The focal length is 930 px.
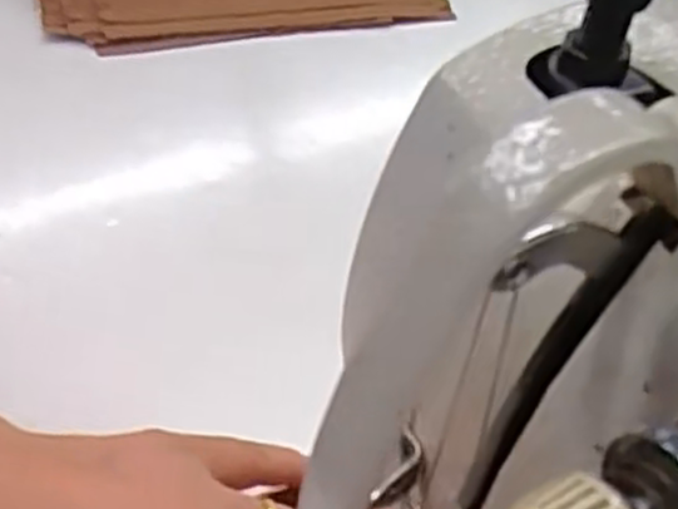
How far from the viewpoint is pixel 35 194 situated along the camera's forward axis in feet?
1.85

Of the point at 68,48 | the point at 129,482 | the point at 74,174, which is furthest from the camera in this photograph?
the point at 74,174

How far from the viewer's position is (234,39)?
533 millimetres

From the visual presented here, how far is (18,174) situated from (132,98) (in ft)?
0.29

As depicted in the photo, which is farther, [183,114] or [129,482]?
[183,114]

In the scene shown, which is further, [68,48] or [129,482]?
[68,48]

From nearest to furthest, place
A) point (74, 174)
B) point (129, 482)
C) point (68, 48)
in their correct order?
point (129, 482) < point (68, 48) < point (74, 174)

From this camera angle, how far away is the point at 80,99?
1.734 ft

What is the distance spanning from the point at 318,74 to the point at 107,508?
13.52 inches

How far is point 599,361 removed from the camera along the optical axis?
0.422 feet

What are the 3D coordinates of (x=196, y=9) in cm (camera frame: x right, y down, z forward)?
(-8.4, -14.4, 53.5)

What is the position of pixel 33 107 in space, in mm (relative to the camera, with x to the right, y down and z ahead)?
(-179, -86, 528)

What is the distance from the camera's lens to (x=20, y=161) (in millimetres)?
549

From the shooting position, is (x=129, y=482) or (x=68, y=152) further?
(x=68, y=152)

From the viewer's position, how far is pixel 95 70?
515mm

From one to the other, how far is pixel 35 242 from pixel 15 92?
0.10 metres

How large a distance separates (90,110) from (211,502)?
319 millimetres

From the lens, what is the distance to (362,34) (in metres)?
0.55

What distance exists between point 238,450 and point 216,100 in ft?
0.92

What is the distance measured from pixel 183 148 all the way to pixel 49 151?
81 millimetres

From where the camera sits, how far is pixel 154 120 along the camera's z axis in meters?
0.54

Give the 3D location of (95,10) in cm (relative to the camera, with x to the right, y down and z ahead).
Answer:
(-13.9, -13.9, 51.5)

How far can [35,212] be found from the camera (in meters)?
0.57
